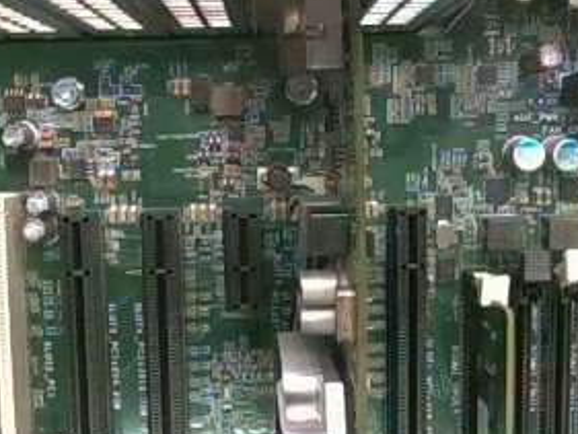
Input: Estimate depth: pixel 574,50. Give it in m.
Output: 0.204 metres
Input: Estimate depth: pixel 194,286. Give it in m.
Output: 0.209 metres
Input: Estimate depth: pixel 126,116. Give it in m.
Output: 0.205 metres
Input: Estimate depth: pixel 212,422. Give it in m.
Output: 0.212 metres
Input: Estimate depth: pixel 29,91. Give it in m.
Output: 0.203 metres
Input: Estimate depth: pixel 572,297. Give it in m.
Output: 0.201 metres
